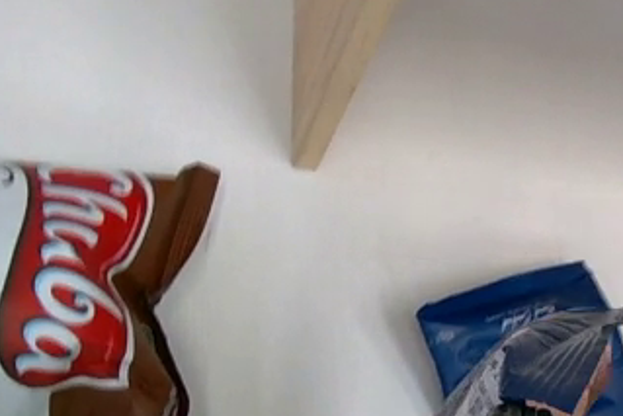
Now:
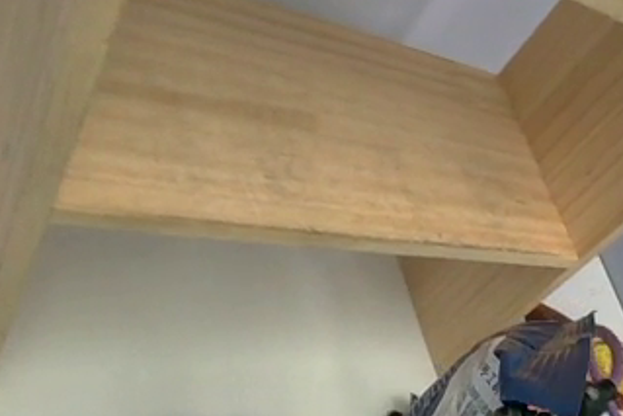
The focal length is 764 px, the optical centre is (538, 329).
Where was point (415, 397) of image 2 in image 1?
out of view
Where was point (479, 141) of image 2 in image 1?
out of view
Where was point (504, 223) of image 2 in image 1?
out of view
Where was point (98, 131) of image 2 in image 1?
out of view
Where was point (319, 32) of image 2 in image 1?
out of view
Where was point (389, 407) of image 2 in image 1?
out of view
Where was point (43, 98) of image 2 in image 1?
out of view
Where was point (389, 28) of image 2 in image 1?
out of view
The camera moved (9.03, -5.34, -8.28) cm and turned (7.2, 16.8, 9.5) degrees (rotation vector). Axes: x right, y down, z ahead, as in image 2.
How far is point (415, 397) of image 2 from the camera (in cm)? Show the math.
In image 1: out of view, so can't triangulate
Depth by eye: about 69.0 cm
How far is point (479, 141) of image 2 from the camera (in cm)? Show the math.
In image 1: out of view, so can't triangulate
Depth by eye: about 61.2 cm
